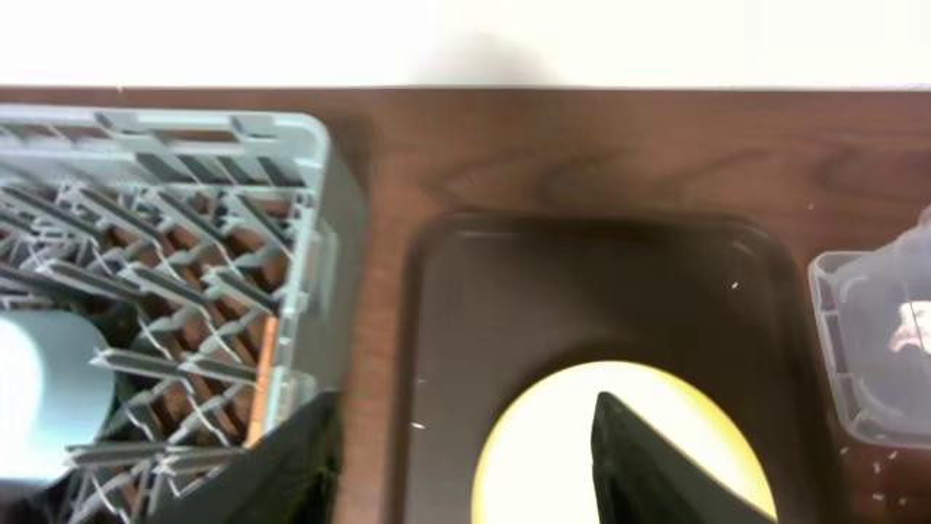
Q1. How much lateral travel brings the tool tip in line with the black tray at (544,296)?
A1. 6.3 cm right

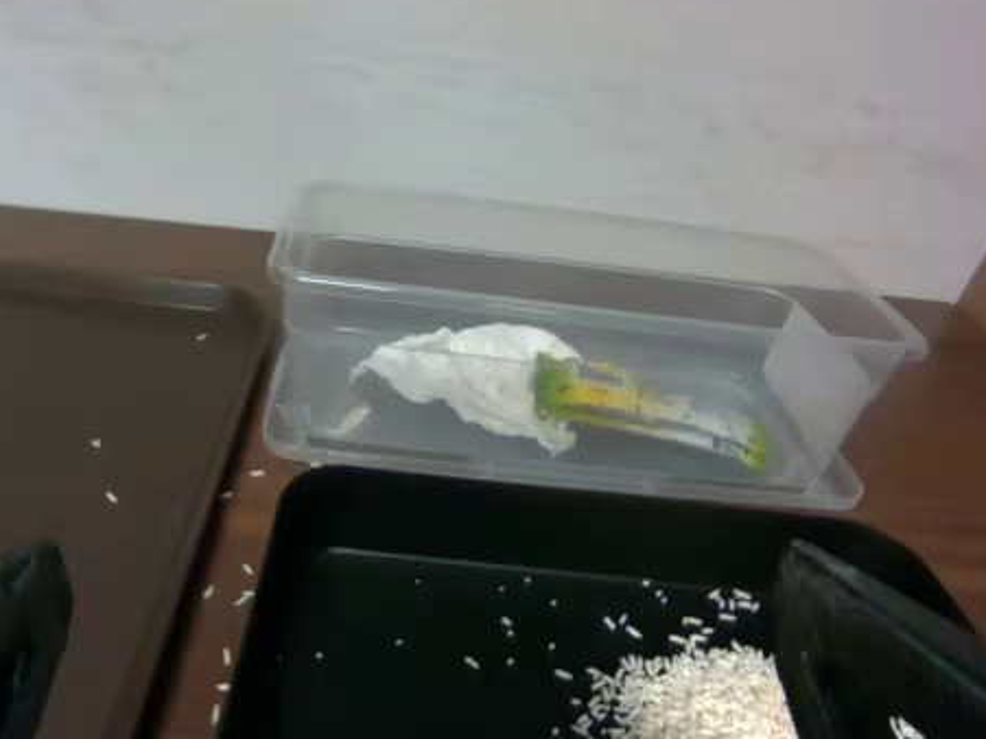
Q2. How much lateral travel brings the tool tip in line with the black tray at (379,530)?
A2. 1.4 cm left

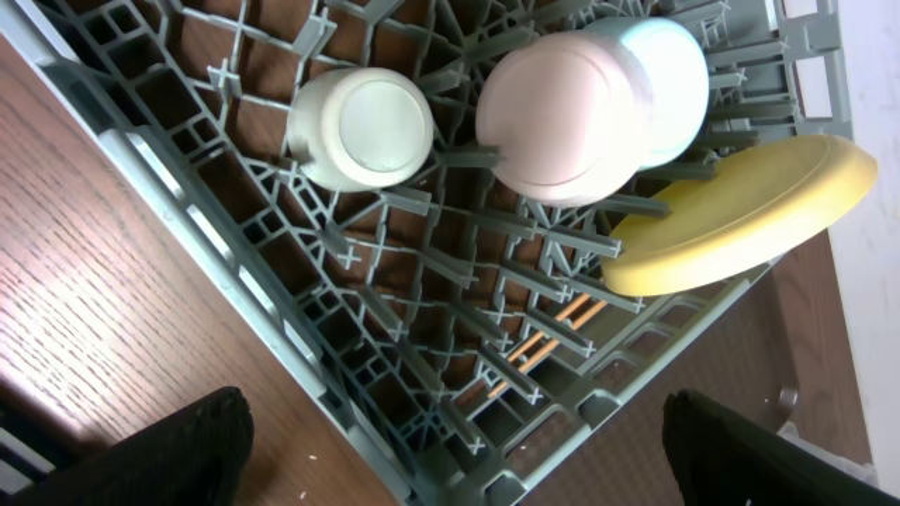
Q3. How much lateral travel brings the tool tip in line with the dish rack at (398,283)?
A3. 4.2 cm left

